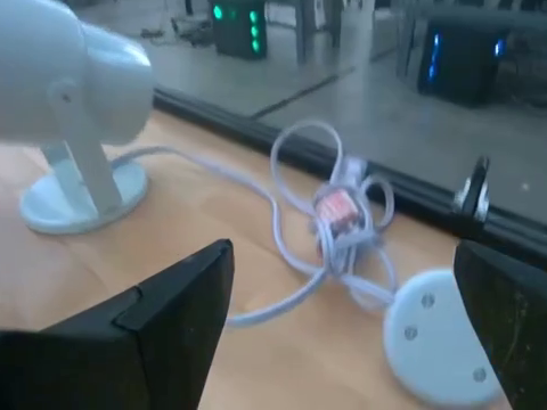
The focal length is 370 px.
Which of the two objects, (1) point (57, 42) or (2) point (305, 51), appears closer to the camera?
(1) point (57, 42)

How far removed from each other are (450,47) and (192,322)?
9.232 ft

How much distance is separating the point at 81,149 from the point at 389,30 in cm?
438.6

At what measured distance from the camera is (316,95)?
2665 millimetres

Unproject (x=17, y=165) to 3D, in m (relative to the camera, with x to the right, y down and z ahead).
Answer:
(-0.264, -0.041, 0.405)

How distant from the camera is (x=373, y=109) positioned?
230.5 cm

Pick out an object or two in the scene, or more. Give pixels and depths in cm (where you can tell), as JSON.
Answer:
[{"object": "round white puck", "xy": [431, 330], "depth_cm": 19.1}, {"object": "looped white cable", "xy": [328, 216]}]

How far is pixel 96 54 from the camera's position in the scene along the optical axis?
27.8cm

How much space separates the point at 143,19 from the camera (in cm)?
466.3

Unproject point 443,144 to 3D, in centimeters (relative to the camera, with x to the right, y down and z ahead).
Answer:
(90.3, -32.3, 188.9)

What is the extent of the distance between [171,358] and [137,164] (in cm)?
32.2

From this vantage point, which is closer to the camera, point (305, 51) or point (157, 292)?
point (157, 292)

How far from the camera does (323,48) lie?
3.65 m

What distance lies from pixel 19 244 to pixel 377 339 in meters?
0.28

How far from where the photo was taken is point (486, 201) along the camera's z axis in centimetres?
28.7

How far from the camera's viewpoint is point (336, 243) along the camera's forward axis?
23.1 cm

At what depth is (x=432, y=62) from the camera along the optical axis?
2500 millimetres

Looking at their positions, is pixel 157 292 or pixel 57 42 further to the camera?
pixel 57 42
